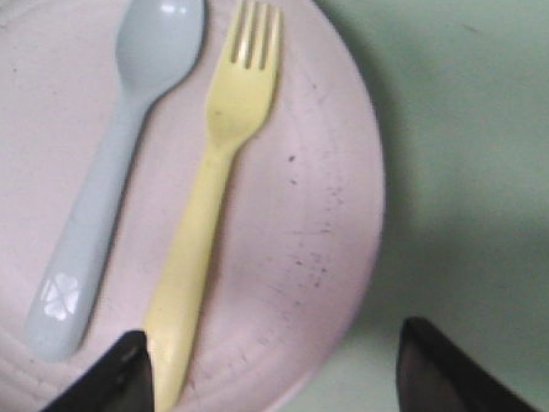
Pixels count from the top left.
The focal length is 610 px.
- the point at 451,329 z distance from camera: 24 cm
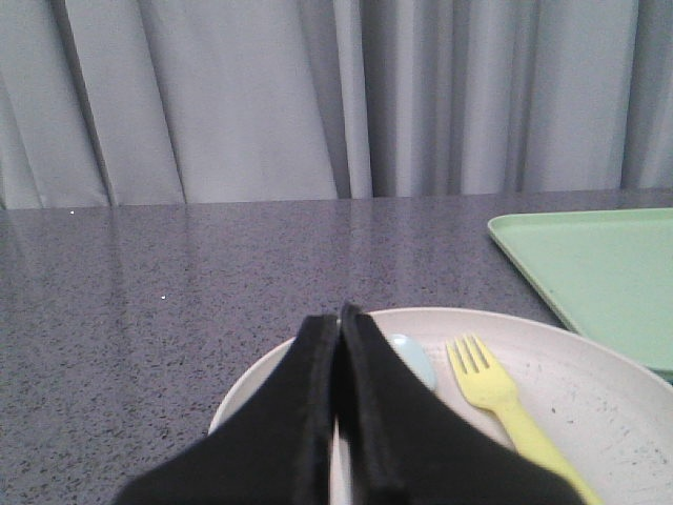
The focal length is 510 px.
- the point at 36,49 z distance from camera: 59 cm
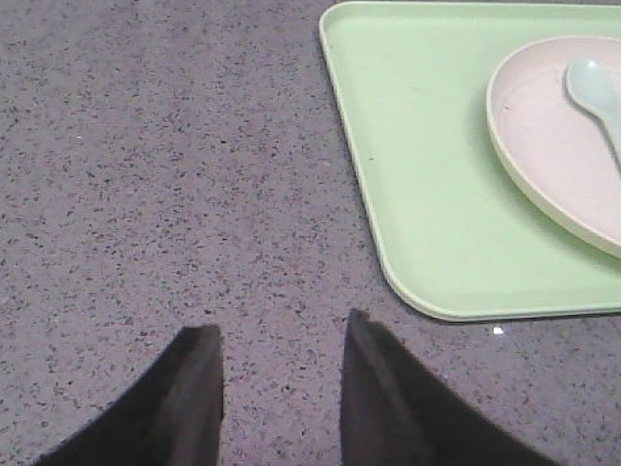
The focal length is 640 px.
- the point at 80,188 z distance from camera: 35 cm
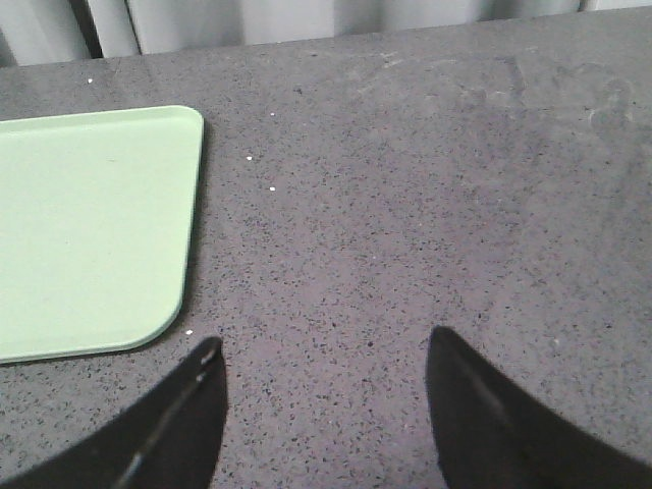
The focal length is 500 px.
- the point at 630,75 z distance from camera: 50 cm
